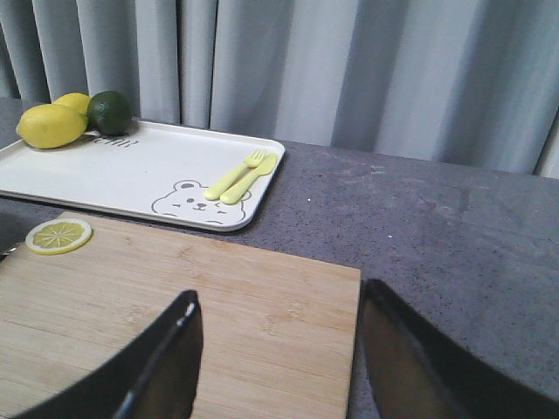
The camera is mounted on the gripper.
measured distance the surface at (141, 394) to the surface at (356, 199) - 20.7 in.
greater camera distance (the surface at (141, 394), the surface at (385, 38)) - The surface at (385, 38).
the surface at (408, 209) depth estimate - 22.1 in.
